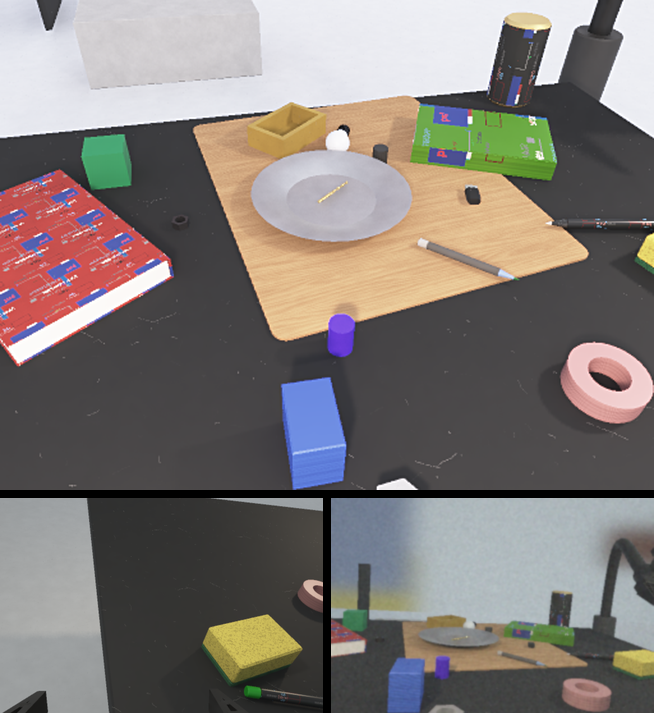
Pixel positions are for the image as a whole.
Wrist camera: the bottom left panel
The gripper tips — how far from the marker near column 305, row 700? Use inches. 8.9
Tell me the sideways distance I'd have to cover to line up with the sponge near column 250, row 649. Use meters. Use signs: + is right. +0.118
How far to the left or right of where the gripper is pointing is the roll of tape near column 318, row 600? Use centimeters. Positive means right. +26.8
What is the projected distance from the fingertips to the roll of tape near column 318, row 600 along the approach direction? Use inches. 11.5
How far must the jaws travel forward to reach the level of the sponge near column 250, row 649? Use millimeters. 152
